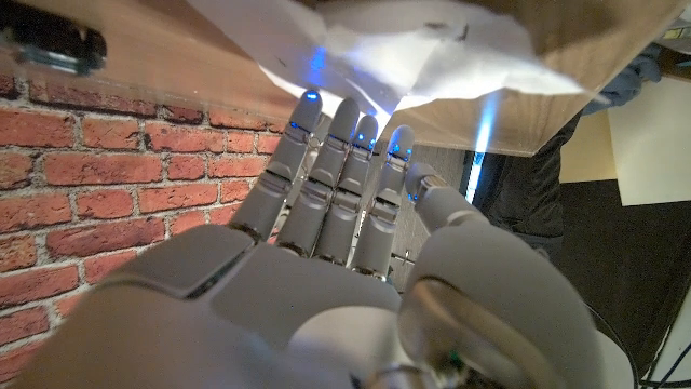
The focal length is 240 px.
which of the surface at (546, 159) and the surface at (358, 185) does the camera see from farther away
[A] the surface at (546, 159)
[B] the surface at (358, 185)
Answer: [A]
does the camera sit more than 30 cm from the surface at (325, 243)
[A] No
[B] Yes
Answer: [A]
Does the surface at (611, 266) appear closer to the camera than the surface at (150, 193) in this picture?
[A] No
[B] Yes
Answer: [A]
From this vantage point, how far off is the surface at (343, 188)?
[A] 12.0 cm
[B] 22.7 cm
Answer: [A]
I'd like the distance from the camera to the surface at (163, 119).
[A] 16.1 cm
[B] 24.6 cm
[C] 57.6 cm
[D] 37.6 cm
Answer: [C]
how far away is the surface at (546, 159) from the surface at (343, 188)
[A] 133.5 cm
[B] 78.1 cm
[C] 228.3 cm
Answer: [A]
